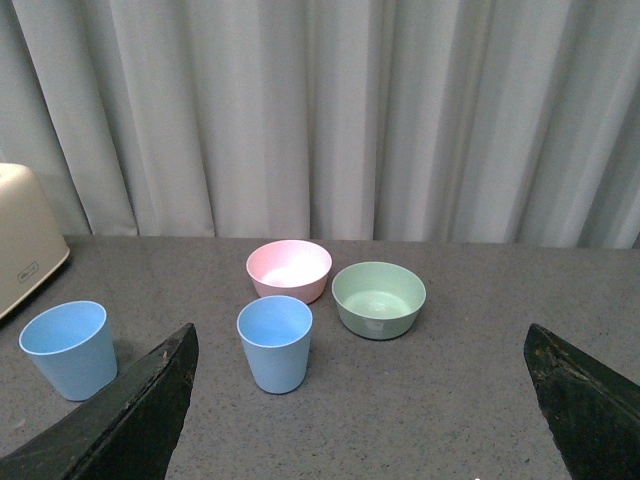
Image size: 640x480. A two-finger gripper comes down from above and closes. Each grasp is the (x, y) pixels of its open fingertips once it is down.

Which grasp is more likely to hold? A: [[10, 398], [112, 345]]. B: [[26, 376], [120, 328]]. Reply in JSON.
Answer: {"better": "B", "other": "slips"}

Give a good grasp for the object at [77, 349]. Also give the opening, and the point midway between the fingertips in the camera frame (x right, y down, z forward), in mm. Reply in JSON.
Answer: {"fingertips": [[21, 366], [118, 326]], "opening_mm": 90, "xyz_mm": [-255, 103, 406]}

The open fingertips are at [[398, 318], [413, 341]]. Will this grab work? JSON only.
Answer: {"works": true}

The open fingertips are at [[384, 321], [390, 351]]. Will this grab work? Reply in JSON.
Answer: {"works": true}

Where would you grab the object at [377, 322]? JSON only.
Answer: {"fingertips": [[394, 315], [395, 352]]}

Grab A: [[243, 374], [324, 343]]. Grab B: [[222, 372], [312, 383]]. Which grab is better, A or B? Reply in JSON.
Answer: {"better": "A", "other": "slips"}

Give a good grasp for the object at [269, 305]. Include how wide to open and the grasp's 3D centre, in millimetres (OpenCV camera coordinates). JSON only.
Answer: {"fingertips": [[233, 345], [319, 336]], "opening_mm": 90, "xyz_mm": [-45, 100, 414]}

